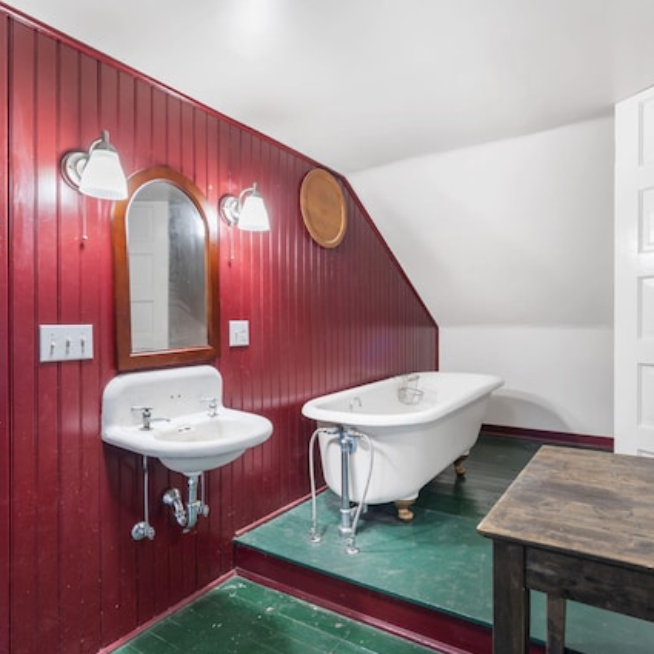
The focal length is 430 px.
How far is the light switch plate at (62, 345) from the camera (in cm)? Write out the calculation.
Edges: (38, 343), (93, 343)
Real size ≈ 18.5 cm
Size in the image = 93 - 38 = 55 px
Depth = focal length · real size / size in the image = 430 · 18.5 / 55 = 144.6 cm
